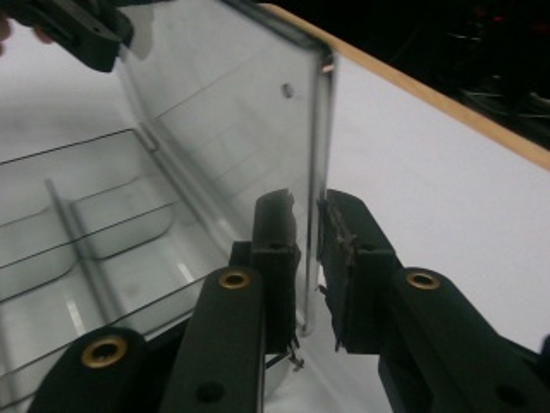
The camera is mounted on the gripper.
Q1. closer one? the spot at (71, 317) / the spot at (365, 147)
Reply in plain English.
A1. Between the spot at (71, 317) and the spot at (365, 147), the one more in the foreground is the spot at (71, 317).

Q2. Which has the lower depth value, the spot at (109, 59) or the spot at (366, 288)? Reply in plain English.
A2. Looking at the spot at (109, 59) and the spot at (366, 288), the camera sits closer to the spot at (366, 288).

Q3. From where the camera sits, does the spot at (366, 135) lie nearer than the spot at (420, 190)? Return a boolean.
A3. False

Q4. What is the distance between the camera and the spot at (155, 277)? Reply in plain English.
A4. Seen from the camera, the spot at (155, 277) lies at a depth of 21.9 cm.

